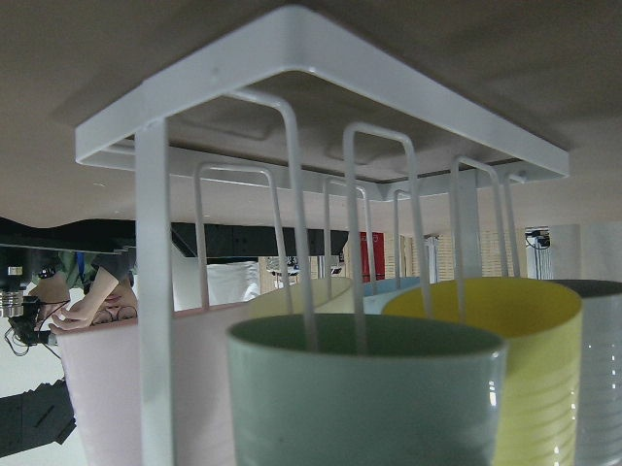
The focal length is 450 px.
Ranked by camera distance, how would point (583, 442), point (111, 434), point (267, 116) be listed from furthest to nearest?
point (583, 442) > point (267, 116) > point (111, 434)

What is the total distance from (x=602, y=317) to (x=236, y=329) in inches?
6.44

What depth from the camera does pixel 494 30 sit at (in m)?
0.117

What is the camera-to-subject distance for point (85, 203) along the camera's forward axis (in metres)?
0.377

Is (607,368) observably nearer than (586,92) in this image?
No

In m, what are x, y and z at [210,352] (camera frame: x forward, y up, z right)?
(0.162, -0.042, -0.036)

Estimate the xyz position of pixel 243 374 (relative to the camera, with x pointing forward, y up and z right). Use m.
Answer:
(0.109, -0.034, -0.016)

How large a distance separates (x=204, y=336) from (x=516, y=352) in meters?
0.106

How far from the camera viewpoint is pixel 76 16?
0.341ft

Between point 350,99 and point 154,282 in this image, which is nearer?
point 154,282

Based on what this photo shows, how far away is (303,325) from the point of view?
14.1 cm

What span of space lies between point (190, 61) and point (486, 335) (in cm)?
11.4

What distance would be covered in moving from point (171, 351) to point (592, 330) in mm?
177

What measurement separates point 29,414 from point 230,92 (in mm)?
1162

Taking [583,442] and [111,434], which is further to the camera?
[583,442]

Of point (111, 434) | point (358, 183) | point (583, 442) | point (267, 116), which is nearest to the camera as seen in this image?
point (111, 434)

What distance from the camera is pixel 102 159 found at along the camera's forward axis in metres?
0.192

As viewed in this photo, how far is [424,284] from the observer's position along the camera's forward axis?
0.187 meters

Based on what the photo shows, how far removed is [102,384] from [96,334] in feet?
0.059

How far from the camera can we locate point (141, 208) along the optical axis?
0.141 meters

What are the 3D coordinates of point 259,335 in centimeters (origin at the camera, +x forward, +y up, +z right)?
(13.6, -3.0, -1.6)

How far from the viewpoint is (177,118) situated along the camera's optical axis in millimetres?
179

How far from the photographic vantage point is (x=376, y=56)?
0.116m
